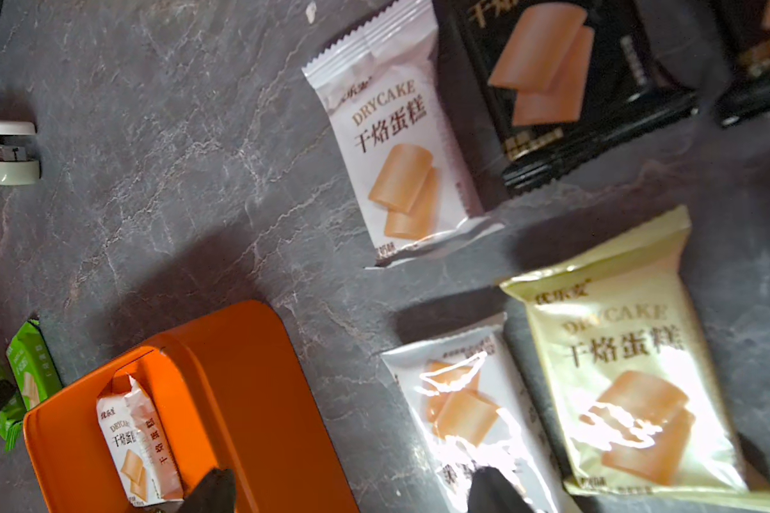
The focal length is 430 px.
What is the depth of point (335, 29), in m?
0.179
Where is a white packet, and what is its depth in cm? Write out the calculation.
Location: (458, 377)
Endpoints: (435, 472), (542, 428)
Apparent span = √((542 − 435)² + (472 − 428)²) = 116 px
Real span ≈ 4.5 cm
Depth = focal length × real span / apparent span = 430 × 4.5 / 116 = 16.7 cm
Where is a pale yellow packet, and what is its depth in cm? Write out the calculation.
Location: (650, 439)
Endpoints: (593, 248), (674, 497)
Apparent span = √((674 − 593)² + (497 − 248)²) = 262 px
Real span ≈ 7.4 cm
Depth = focal length × real span / apparent span = 430 × 7.4 / 262 = 12.1 cm
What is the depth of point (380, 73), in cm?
15.8
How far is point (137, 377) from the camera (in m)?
0.302
